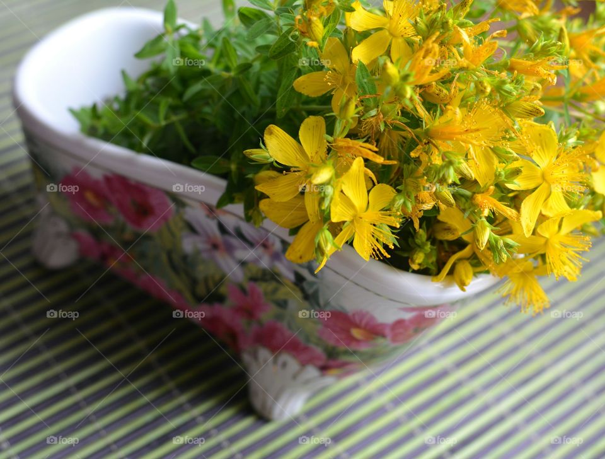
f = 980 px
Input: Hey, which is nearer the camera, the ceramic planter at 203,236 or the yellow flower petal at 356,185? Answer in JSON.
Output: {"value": "yellow flower petal"}
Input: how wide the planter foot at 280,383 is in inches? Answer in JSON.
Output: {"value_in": 0.7}
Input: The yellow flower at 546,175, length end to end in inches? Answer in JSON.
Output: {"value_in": 0.9}
